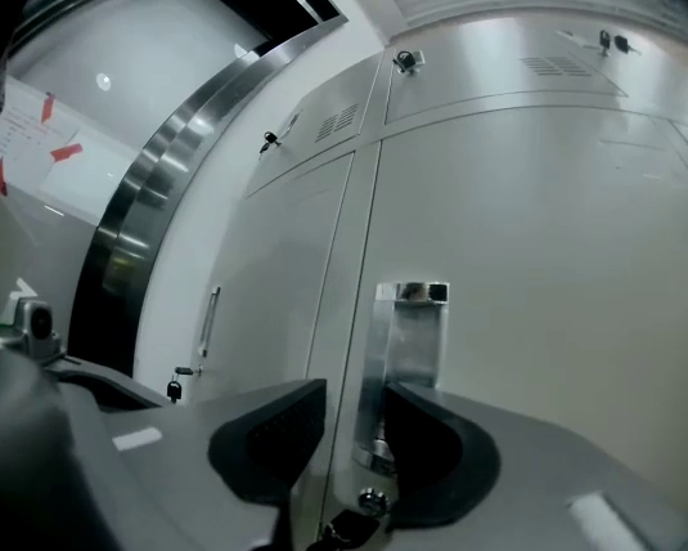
Prompt: Which sits in front relative to the camera, the point at (418,341) or the point at (372,307)?
A) the point at (372,307)
B) the point at (418,341)
Response: B) the point at (418,341)

Prompt: Which of the two, the point at (295,250) or the point at (443,189), is further from the camera?
A) the point at (443,189)
B) the point at (295,250)
Response: B) the point at (295,250)

Prompt: I need to know which of the point at (229,299) and the point at (468,165) is farther from the camera.
A) the point at (229,299)
B) the point at (468,165)
Response: A) the point at (229,299)

Prompt: So how far away from us is the point at (443,182) in this picture?
A) 4.4 inches
B) 2.2 inches
Response: A) 4.4 inches

Prompt: Please determine how far apart the point at (229,299) and the point at (372,307) are.
A) 13.0 inches
B) 8.2 inches
Response: B) 8.2 inches

